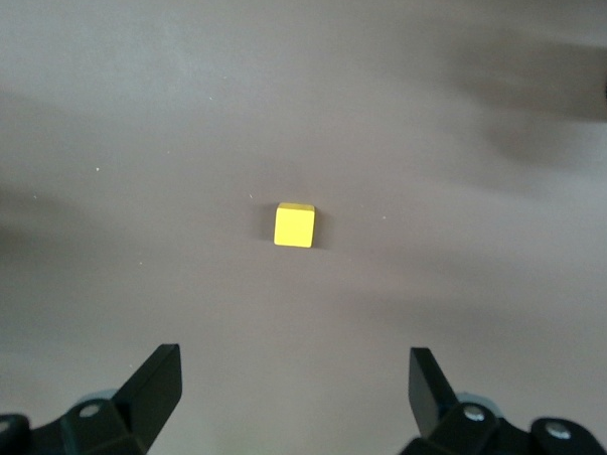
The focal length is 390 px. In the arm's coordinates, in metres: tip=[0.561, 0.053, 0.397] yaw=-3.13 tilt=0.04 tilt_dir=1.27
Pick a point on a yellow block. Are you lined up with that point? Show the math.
Yellow block: pixel (294, 217)
Where the gripper would land: (317, 213)
Gap right in the picture ≈ -0.029 m
Gap up in the picture ≈ 0.002 m
Picture right, in the arm's axes = (cos(yaw), sin(yaw)) = (cos(-3.13), sin(-3.13)) = (-1.000, -0.012)
Picture up, in the arm's axes = (-sin(yaw), cos(yaw)) = (0.012, -1.000)
Move = gap right * picture right + gap up * picture up = -0.029 * (-1.000, -0.012) + 0.002 * (0.012, -1.000) = (0.029, -0.002) m
Target = tip + move = (0.561, 0.053) + (0.029, -0.002) = (0.590, 0.051) m
Length of the move = sqrt(0.029^2 + (-0.002)^2) = 0.029 m
Lined up (within 0.02 m)? 0.029 >= 0.02, so no
